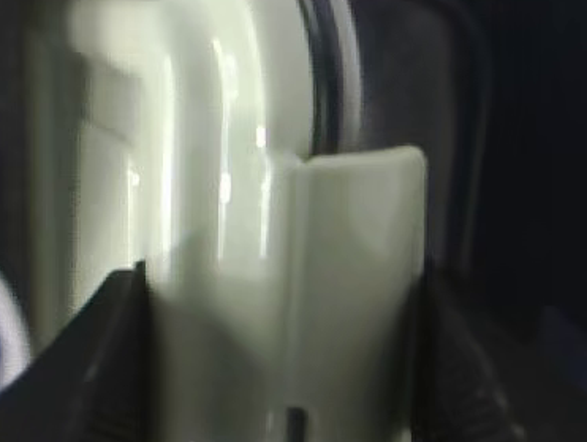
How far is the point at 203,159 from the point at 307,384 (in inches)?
1.14

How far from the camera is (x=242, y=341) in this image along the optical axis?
0.308ft

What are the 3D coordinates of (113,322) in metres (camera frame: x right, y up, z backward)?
(-0.022, -0.012, -0.097)

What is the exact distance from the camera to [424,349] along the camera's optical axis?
10.4cm

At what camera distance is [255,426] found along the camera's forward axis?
3.78 inches

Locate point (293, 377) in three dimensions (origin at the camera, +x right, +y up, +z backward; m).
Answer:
(0.000, -0.018, -0.092)

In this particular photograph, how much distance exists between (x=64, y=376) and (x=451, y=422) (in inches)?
1.75

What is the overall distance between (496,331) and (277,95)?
39 millimetres

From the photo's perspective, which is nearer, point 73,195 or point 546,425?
point 546,425

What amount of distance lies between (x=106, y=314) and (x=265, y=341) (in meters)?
0.021

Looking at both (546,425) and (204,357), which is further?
(204,357)

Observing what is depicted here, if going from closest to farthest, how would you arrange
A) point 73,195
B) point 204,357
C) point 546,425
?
1. point 546,425
2. point 204,357
3. point 73,195

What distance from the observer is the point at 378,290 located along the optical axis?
94 mm

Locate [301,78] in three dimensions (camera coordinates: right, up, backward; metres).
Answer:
(0.001, 0.016, -0.086)

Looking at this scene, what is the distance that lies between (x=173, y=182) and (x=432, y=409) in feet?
0.144

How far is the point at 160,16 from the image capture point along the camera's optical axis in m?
0.093

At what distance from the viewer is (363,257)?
9.2 cm

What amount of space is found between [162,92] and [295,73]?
0.017m

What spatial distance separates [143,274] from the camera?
0.110 metres

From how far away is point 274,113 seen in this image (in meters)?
0.085

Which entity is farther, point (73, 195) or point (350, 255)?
point (73, 195)

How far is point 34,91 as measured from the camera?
139mm

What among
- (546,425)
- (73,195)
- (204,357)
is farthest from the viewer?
(73,195)
